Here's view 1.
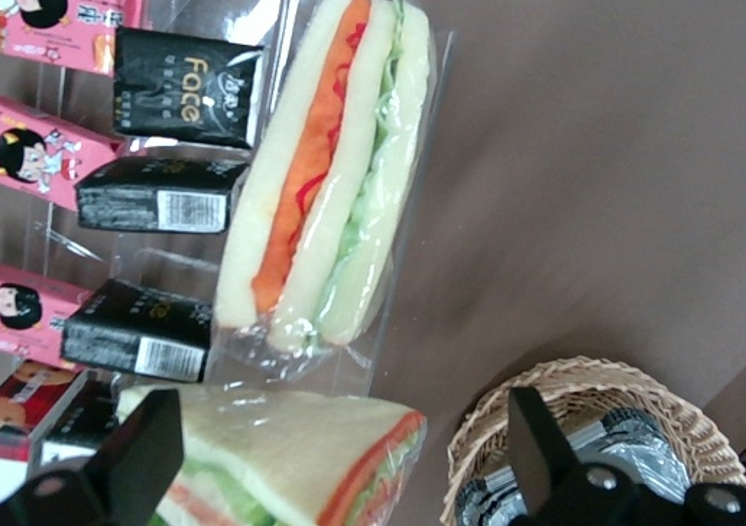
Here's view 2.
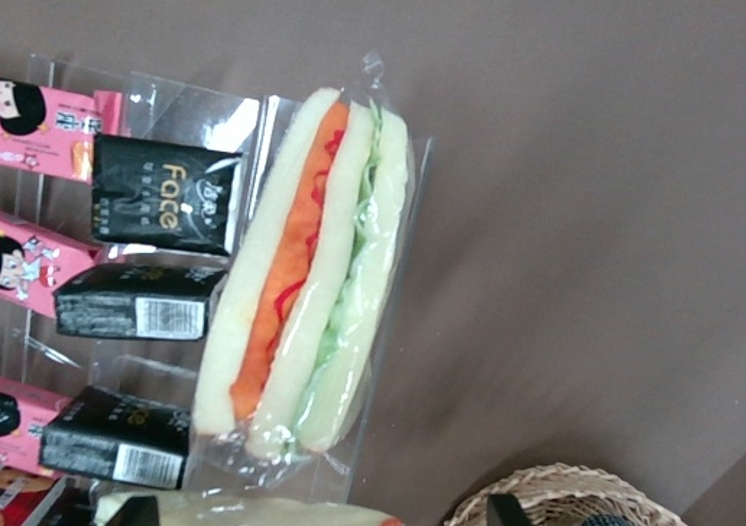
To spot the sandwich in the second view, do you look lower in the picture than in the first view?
Yes.
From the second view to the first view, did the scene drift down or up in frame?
Up.
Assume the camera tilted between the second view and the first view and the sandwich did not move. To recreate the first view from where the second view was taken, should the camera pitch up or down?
Down.
